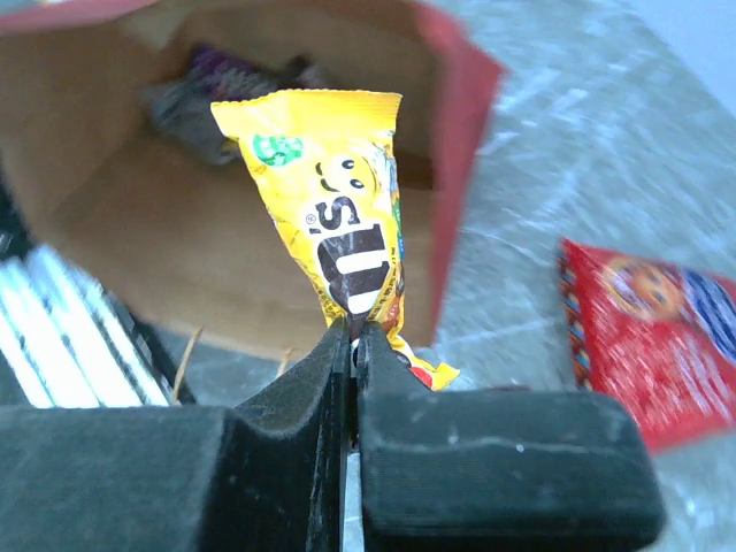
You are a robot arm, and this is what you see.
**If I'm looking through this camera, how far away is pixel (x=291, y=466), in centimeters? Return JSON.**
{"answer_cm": 5.0}

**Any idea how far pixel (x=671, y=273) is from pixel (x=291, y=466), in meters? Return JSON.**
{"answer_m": 0.470}

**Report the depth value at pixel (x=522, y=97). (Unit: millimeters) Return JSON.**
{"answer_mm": 530}

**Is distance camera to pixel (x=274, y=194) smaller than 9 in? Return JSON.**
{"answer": true}

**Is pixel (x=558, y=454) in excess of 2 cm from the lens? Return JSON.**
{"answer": true}

